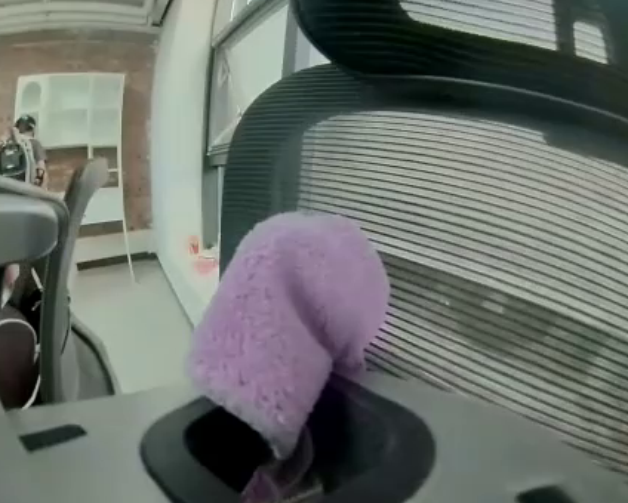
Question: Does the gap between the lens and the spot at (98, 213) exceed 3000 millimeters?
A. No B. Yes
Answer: A

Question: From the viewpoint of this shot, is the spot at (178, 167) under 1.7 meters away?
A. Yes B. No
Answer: A

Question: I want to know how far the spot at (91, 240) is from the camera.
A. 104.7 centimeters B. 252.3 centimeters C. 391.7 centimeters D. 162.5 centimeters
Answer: D

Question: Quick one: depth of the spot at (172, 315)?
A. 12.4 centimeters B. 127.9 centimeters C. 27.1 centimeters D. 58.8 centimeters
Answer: B

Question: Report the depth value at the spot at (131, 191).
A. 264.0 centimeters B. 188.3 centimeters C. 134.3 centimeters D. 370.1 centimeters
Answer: B

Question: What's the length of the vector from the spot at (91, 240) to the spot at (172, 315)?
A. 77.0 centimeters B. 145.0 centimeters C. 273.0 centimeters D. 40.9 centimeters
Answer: B

